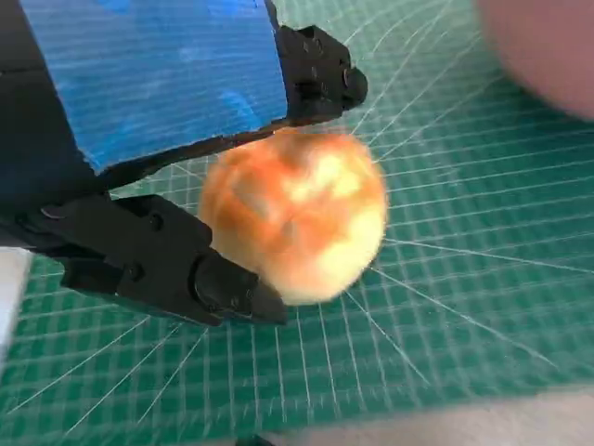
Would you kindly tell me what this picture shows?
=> A black gripper with a blue panel is positioned around a blurry, round orange and pale yellow object on a green mat marked with white lines, with part of a pink object in the upper right corner.
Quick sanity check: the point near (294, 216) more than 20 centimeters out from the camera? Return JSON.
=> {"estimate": false}
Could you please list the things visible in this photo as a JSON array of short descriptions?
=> ["black gripper with a blue panel on it", "round orange and pale yellow object", "green mat with white lines", "part of a pink object", "pale surface beyond the mat's edge"]
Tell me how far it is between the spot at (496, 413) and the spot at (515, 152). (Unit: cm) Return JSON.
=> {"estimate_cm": 12.6}
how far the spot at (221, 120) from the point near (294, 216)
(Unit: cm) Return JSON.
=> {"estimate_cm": 5.3}
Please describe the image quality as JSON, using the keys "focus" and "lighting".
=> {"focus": "soft, with the round object and parts of the mat blurry", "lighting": "bright, with shiny highlights on the round object"}
